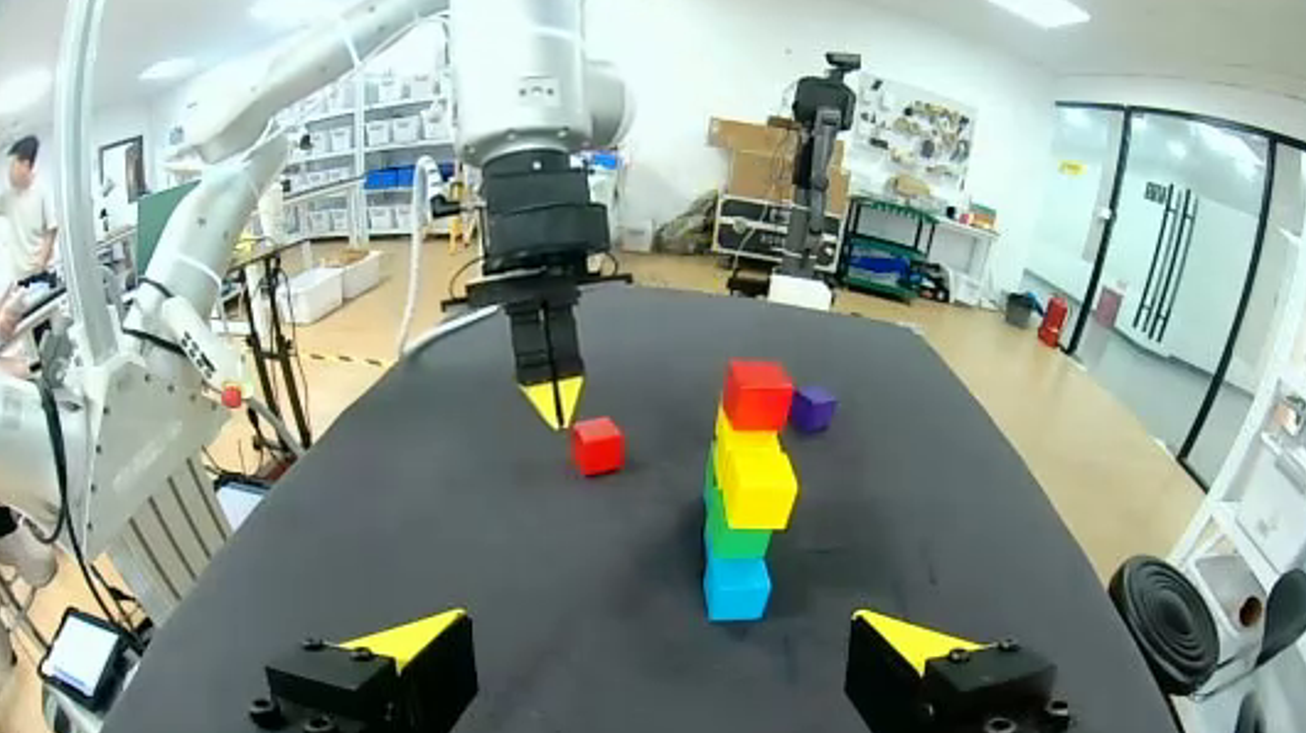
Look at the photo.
With a gradient filter shading the lower part of the frame, which of the blue cube near (739, 589) or the red cube near (758, 387) receives heavier shading? the blue cube
If the two objects were actually the same size, which would look smaller in the image, the red cube near (758, 387) or the small purple cube near (815, 407)? the small purple cube
